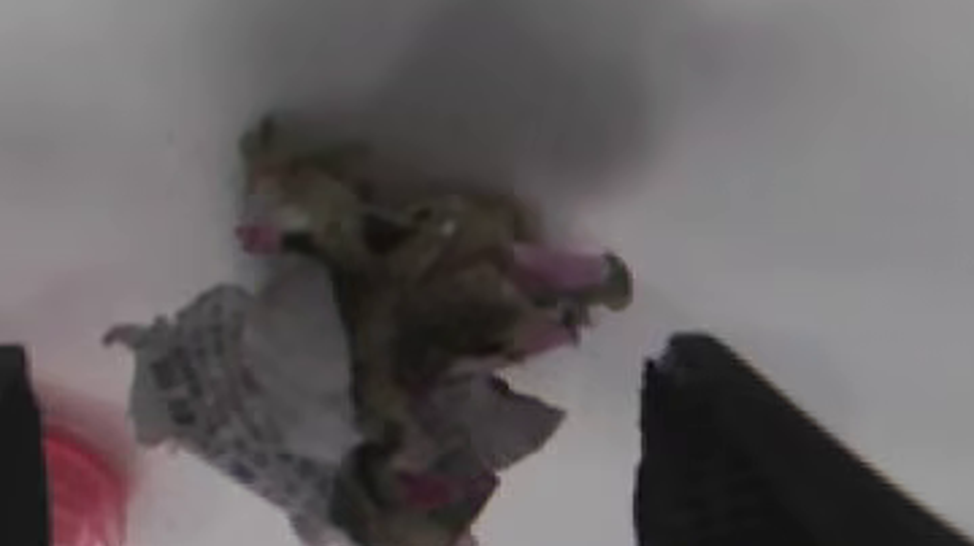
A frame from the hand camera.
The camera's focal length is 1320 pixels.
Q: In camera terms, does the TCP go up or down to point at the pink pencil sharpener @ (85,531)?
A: It's down.
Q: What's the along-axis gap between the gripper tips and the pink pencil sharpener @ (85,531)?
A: Approx. 21 millimeters.
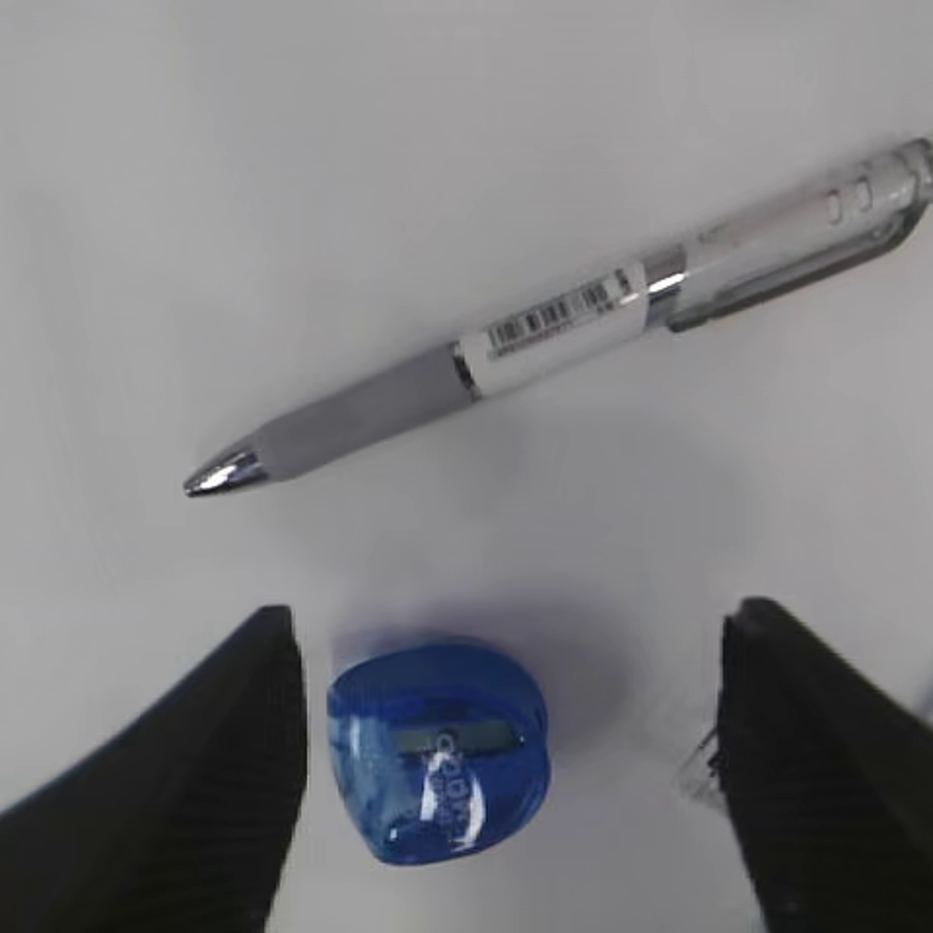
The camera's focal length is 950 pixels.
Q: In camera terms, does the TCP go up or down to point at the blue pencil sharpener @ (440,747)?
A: It's down.
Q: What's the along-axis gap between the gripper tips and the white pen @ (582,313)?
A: Approx. 53 millimeters.
